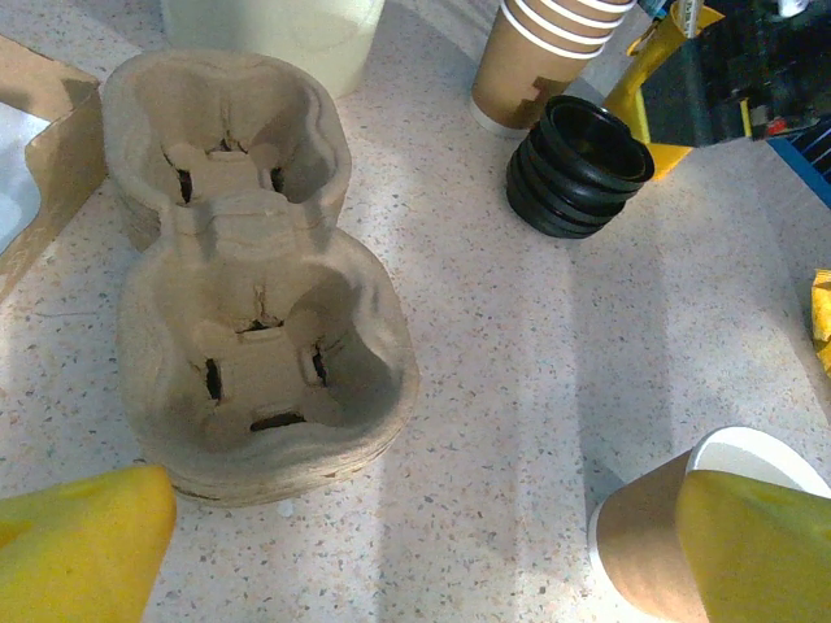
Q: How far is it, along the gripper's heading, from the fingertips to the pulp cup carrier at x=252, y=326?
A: approx. 13.8 centimeters
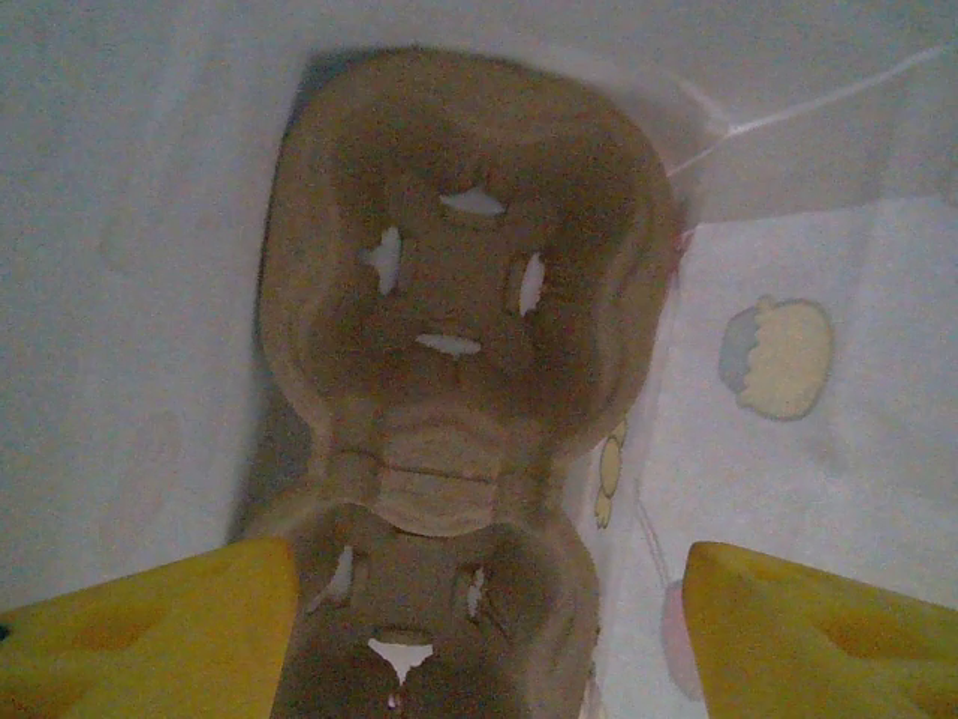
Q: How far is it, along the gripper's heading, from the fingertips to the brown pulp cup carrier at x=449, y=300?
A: approx. 11.3 centimeters
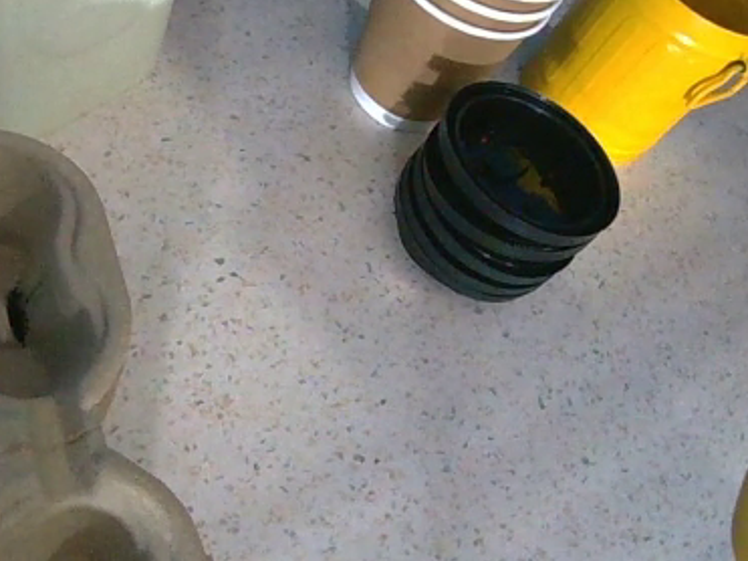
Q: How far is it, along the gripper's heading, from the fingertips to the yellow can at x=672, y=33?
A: approx. 32.2 centimeters
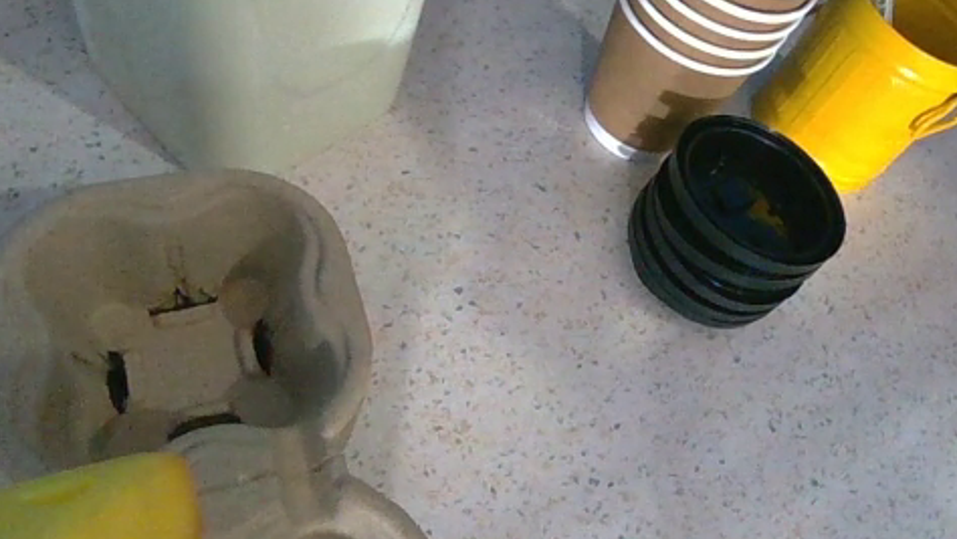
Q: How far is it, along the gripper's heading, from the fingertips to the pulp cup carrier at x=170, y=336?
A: approx. 15.2 centimeters
